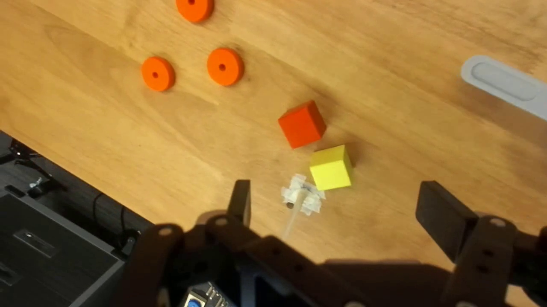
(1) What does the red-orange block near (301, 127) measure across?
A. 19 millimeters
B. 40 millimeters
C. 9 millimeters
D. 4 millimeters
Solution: B
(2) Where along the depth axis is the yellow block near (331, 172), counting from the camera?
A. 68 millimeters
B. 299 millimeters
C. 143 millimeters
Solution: B
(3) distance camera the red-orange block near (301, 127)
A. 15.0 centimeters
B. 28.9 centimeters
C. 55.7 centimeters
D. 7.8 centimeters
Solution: B
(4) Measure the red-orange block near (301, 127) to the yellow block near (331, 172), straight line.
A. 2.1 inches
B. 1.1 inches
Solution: A
